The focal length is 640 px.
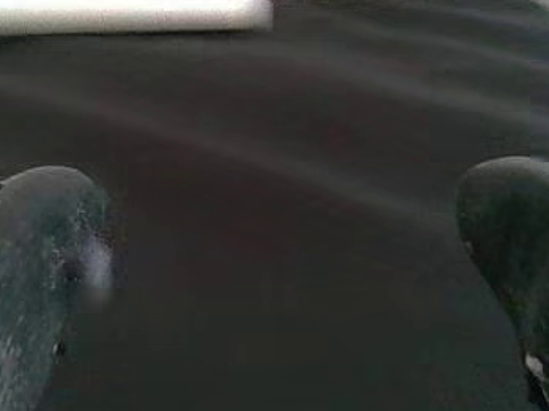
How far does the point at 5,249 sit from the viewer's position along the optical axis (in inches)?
2.72

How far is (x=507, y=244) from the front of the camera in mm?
90

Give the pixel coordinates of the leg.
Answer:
(24,16)

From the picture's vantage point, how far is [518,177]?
0.299 feet

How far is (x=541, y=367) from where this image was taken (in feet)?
0.27
